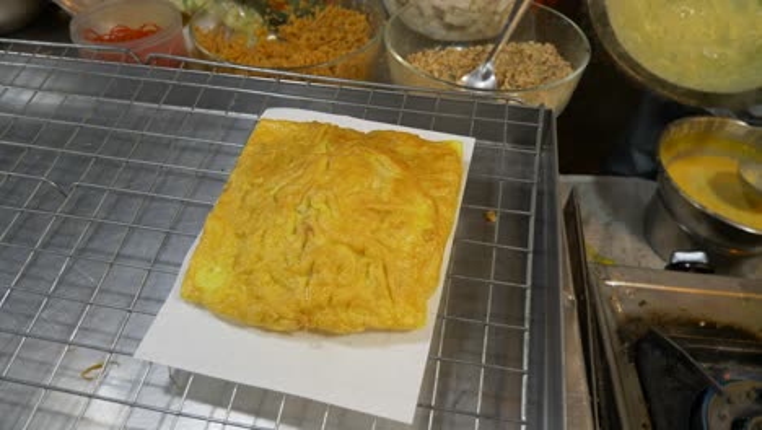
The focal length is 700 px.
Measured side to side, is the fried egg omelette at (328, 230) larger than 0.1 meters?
yes
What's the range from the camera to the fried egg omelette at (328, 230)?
0.530 meters from the camera.
